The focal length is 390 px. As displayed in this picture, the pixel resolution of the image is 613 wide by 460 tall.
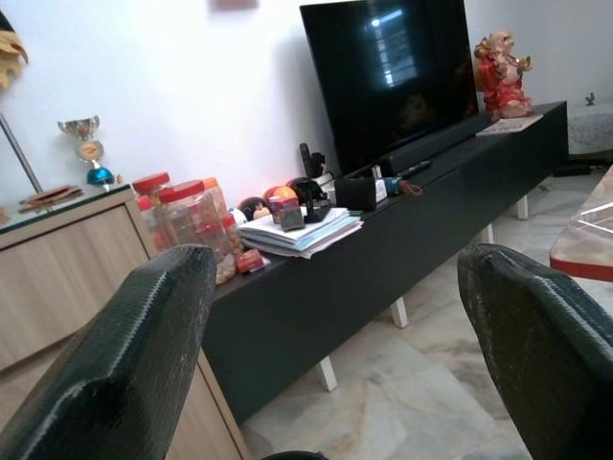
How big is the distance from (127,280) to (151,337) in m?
0.019

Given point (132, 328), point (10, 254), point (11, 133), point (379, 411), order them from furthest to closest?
1. point (379, 411)
2. point (11, 133)
3. point (10, 254)
4. point (132, 328)

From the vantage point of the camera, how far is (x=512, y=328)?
7.7cm

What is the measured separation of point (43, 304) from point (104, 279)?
87mm

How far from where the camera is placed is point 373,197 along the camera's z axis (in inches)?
47.93

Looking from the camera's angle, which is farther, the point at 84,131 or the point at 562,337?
the point at 84,131

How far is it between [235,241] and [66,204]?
0.566 metres

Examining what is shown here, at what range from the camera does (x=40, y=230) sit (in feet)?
1.826

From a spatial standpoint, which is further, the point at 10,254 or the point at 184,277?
the point at 10,254

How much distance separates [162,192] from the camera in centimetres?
95.2

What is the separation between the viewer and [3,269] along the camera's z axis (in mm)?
534

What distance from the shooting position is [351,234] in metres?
1.139

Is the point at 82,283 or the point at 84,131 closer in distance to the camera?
the point at 82,283

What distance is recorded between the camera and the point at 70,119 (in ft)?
3.450

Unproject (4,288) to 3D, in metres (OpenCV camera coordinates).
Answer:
(-0.425, 0.080, 0.538)

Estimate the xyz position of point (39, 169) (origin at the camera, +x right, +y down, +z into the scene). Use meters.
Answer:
(-0.711, -0.164, 1.018)

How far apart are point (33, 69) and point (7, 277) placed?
720 millimetres

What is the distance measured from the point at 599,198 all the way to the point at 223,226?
0.872m

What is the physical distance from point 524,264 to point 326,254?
101.5 centimetres

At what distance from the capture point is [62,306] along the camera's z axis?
0.586 metres

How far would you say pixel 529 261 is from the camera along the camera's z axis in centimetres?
8.2

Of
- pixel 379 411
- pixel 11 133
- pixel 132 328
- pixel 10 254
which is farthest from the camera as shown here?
pixel 379 411

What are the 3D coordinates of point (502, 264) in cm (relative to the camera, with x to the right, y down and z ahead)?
(4.1, 0.7, 8.3)
